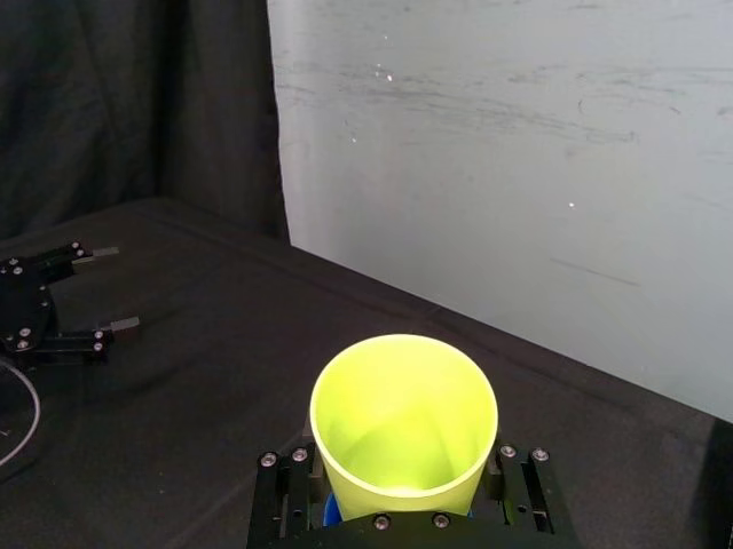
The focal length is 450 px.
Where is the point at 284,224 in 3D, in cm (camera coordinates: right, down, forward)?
(-15.7, -10.4, 82.3)

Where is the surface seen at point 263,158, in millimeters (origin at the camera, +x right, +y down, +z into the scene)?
(-176, -203, 740)

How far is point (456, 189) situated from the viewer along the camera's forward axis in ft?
2.358

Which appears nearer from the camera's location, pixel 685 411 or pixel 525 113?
pixel 685 411

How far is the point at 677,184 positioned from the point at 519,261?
0.761 feet

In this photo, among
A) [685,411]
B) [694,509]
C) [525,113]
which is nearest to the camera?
[694,509]

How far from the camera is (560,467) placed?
12.37 inches

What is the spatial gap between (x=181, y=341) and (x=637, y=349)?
59.2 centimetres

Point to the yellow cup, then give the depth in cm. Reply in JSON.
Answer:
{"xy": [401, 424], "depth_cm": 18.5}

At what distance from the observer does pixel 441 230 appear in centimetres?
77.1

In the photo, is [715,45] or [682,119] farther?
[682,119]

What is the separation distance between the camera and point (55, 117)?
0.626 meters

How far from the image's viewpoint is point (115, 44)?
0.631 meters

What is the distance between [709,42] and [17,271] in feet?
2.151

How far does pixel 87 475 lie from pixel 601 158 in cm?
61.9

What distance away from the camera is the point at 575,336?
685mm

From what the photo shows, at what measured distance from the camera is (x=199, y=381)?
393 millimetres

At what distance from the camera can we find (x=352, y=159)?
0.841 meters
